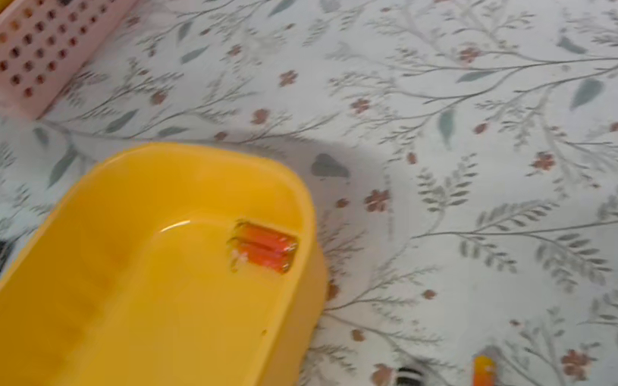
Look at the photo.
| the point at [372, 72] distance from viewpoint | 0.39 m |
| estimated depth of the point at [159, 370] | 0.32 m |
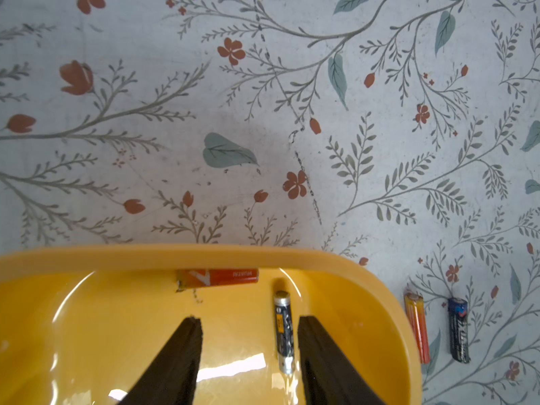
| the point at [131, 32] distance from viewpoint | 0.11 m |
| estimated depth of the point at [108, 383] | 0.11 m |
